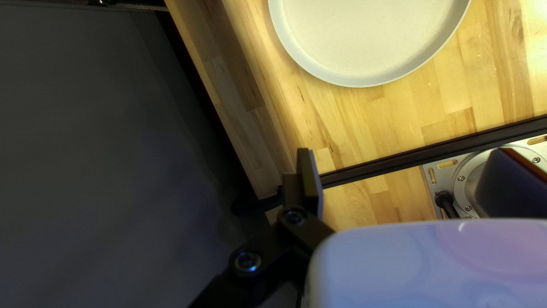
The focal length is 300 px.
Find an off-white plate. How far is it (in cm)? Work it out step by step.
Location: (359, 42)
Edge pixels: (282, 43), (445, 43)
Apparent span = 445 - 282 = 163 px
Real span ~ 21.5 cm
Distance from the camera = focal length * real span / apparent span = 300 * 21.5 / 163 = 39.6 cm
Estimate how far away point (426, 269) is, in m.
0.066
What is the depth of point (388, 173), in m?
0.488
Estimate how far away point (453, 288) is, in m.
0.062
